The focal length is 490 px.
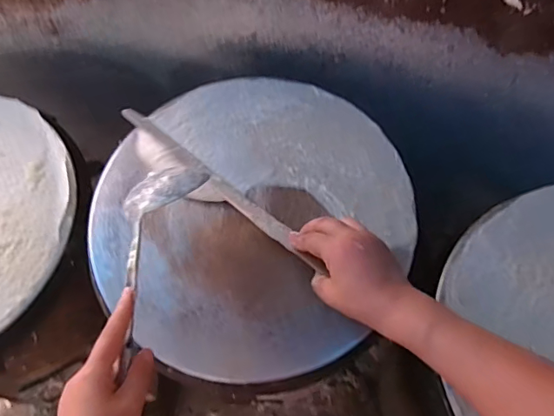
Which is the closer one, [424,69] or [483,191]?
[424,69]

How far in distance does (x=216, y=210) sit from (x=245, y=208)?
39mm

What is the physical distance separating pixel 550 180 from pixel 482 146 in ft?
0.363

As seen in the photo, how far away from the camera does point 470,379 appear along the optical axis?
1.273 feet

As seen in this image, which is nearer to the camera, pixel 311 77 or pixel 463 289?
pixel 463 289

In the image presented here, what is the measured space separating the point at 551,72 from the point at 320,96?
28.8 centimetres

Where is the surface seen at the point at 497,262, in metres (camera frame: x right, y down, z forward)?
(0.241, 0.060, 0.551)

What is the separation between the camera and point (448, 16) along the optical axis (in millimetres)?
613

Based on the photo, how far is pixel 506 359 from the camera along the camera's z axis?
378 mm

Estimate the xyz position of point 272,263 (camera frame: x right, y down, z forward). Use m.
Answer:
(-0.005, 0.060, 0.530)

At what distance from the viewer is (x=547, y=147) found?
29.23 inches

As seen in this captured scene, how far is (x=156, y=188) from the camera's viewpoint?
0.445 metres

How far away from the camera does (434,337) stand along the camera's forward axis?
0.408 m

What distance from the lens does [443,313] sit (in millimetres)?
419

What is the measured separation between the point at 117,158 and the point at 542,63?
54.2 cm

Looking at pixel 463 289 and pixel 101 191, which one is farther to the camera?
pixel 101 191

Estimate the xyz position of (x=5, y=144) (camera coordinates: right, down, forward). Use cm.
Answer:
(-35.9, -8.3, 63.0)

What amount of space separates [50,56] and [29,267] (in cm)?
43.4

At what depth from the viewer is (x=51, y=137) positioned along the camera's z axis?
24.98 inches

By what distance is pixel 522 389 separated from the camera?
36.5 cm

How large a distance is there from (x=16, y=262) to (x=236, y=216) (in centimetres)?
26.4

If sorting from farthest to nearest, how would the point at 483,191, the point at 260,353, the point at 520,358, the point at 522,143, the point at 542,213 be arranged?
the point at 483,191, the point at 522,143, the point at 542,213, the point at 260,353, the point at 520,358

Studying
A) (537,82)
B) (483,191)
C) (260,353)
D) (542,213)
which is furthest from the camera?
(483,191)
